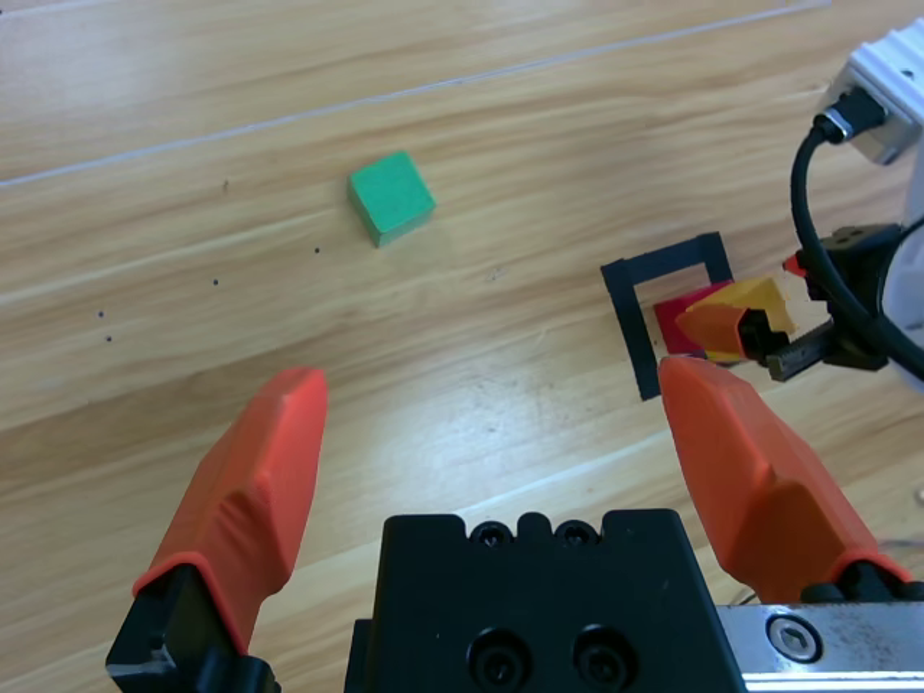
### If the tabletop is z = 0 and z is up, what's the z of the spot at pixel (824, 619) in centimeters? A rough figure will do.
32cm

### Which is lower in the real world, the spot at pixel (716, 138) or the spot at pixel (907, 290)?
The spot at pixel (716, 138)

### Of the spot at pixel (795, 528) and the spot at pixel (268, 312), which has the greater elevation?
The spot at pixel (795, 528)

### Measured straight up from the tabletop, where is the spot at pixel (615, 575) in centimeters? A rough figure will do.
31cm

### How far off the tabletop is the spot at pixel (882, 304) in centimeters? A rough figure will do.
18cm

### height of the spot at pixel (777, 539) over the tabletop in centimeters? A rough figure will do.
30cm

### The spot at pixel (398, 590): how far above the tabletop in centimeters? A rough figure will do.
31cm

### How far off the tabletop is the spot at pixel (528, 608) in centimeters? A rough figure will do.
31cm

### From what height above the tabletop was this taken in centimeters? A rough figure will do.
38cm

